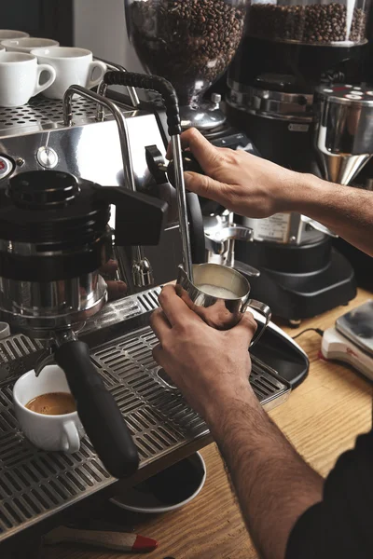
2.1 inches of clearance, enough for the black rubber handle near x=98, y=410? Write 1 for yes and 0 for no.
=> 1
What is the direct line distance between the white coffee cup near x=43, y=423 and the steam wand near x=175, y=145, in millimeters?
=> 278 millimeters
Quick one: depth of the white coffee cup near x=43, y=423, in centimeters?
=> 88.3 centimeters
